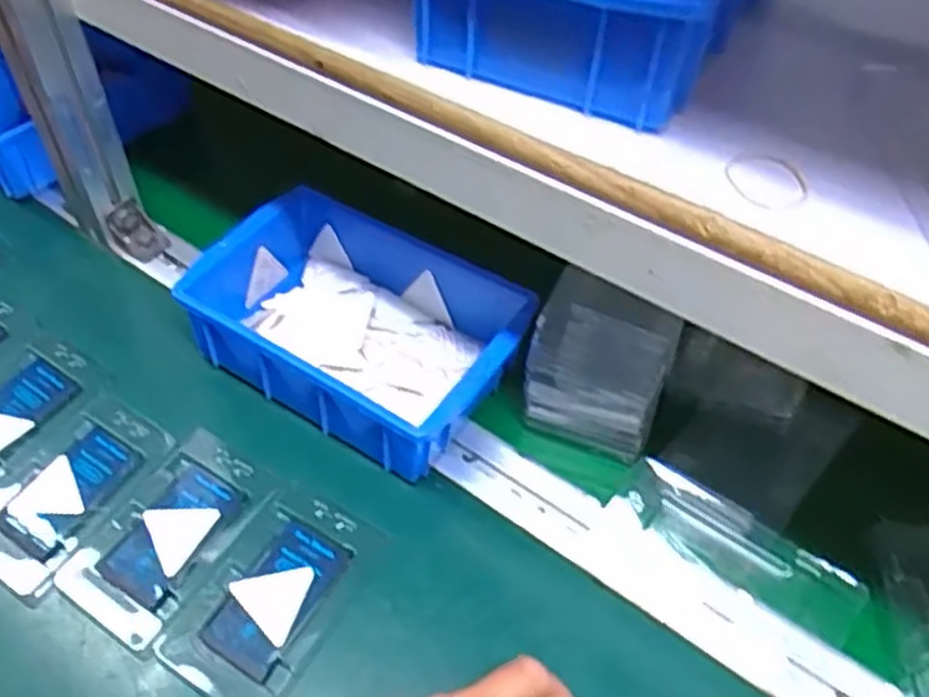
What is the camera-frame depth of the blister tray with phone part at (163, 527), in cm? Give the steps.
Opposite edges: (236, 452), (97, 624)
Real span across the view ≈ 13.1 cm
Span in the image = √((236 - 97)² + (624 - 452)²) = 221 px
Focal length ≈ 850 px
Distance from the camera = focal length × real span / span in the image = 850 × 13.1 / 221 = 50.4 cm
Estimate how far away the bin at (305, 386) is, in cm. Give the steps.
Opposite edges: (217, 241), (486, 396)
Real span across the view ≈ 20.5 cm
Span in the image = √((486 - 217)² + (396 - 241)²) = 310 px
Distance from the camera = focal length × real span / span in the image = 850 × 20.5 / 310 = 56.2 cm
